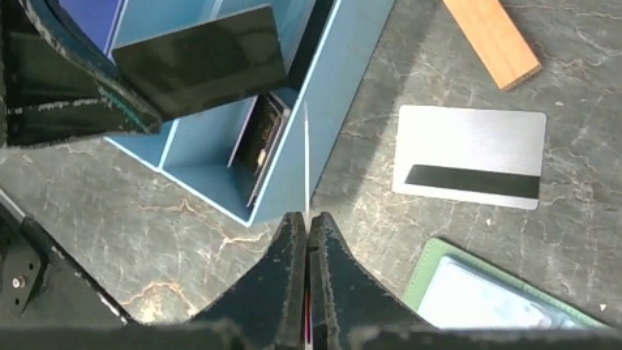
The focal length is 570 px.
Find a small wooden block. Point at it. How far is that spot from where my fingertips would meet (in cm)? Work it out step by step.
Where the fingertips would meet: at (309, 223), depth ≈ 15.0 cm
Small wooden block: at (489, 28), depth ≈ 30.9 cm
Ahead = object depth − fingertip depth = 30.9 − 15.0 = 15.9 cm
Right of the fingertips ≈ 9.7 cm
Down from the fingertips ≈ -8.9 cm
Distance = √(ahead² + right² + down²) = √(15.9² + 9.7² + (-8.9)²) = 20.6 cm
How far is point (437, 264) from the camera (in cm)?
33.1
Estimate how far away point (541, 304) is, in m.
0.30
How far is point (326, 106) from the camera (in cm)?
33.3
